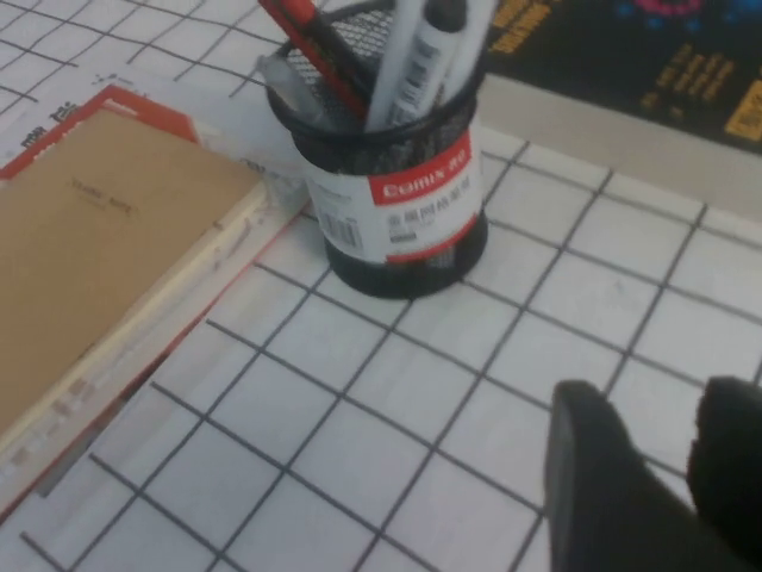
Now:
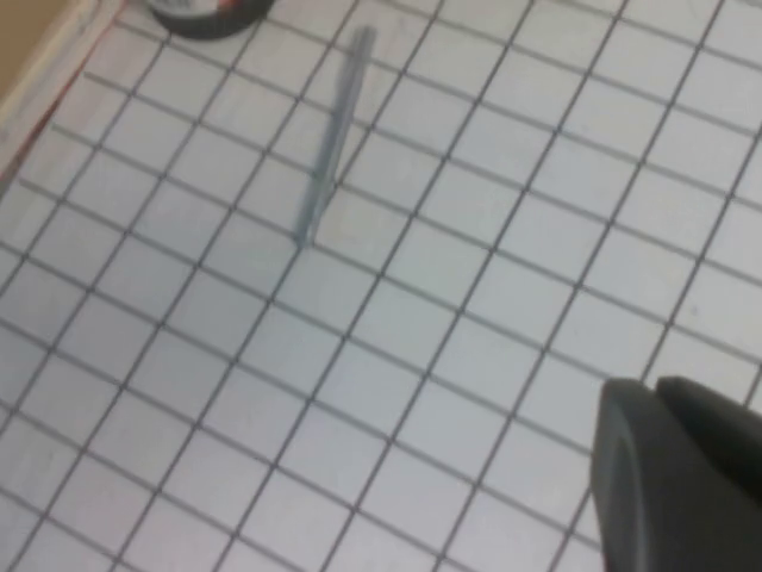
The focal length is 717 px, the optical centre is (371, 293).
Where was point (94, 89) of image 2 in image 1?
[218, 336]
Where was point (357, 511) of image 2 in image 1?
out of view
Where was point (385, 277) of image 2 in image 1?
out of view
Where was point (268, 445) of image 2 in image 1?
out of view
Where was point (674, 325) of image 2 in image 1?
out of view
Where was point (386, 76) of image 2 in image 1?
[604, 349]
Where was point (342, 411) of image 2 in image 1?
out of view
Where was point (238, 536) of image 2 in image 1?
out of view
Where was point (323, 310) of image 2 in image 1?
out of view
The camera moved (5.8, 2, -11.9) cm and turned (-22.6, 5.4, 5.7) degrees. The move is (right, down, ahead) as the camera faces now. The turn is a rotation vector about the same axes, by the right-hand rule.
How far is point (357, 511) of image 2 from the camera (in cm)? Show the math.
In image 1: out of view, so can't triangulate
Estimated depth ~ 36.0 cm
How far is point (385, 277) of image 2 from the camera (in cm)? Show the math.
In image 1: out of view, so can't triangulate
Estimated depth ~ 39.1 cm
